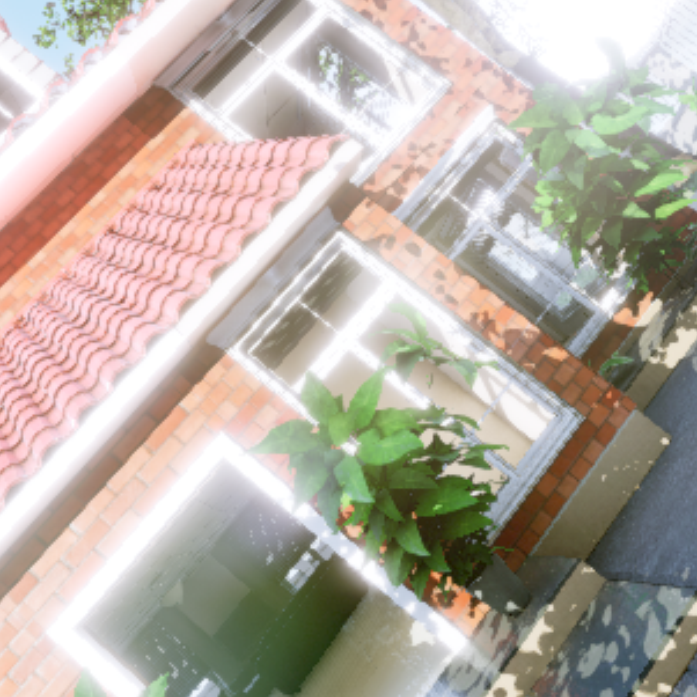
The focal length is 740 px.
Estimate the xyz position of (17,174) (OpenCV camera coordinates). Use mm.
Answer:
(-3324, -1734, 7444)

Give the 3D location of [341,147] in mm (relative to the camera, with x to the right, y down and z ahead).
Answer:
(-57, -1520, 5658)

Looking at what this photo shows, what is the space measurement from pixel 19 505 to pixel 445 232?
29.2 ft

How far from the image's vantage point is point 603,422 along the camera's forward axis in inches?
217

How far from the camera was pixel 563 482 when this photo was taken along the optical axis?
5382 millimetres

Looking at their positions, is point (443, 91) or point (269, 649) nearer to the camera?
point (443, 91)

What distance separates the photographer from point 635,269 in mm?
7487

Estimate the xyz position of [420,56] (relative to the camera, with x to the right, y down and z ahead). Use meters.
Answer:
(0.82, -3.37, 8.69)

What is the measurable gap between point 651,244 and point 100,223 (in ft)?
18.5

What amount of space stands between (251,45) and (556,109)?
3803mm

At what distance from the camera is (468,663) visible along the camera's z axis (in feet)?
15.2

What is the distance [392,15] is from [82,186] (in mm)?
4092

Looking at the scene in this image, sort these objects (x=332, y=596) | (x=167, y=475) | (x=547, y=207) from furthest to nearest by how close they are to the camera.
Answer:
(x=332, y=596), (x=547, y=207), (x=167, y=475)

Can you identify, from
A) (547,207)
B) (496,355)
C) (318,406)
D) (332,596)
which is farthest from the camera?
(332,596)

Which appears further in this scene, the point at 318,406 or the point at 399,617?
the point at 399,617

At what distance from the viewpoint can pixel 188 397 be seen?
5.37 m

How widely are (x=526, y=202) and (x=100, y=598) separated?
770cm

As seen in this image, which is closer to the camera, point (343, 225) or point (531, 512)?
point (531, 512)

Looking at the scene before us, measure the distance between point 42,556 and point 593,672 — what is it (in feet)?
11.8

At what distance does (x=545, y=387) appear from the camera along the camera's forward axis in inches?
218

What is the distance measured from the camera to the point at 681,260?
8225 millimetres

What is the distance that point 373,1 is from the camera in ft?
29.0

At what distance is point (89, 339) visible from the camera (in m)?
5.79
